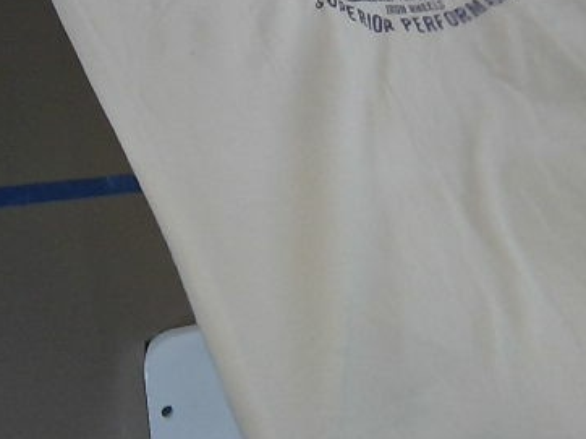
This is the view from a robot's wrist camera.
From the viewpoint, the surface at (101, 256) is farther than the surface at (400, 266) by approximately 51 mm.
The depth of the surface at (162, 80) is 327 mm.
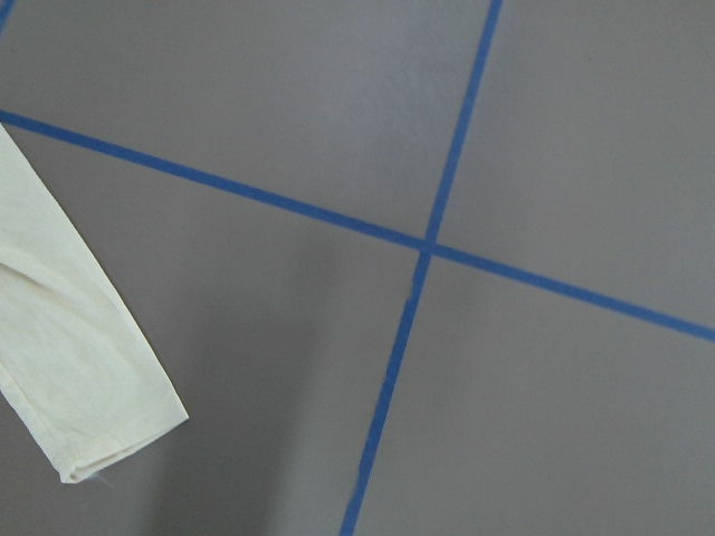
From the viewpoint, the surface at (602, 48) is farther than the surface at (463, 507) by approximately 66 mm.
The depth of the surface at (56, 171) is 419 mm.
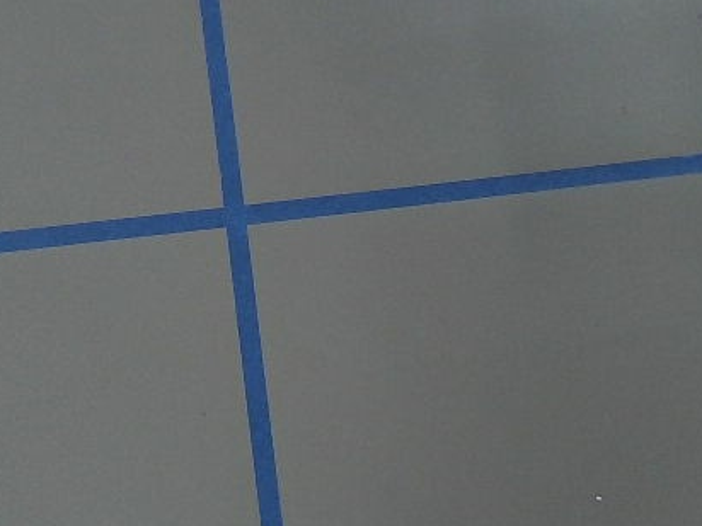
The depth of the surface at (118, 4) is 398 mm.
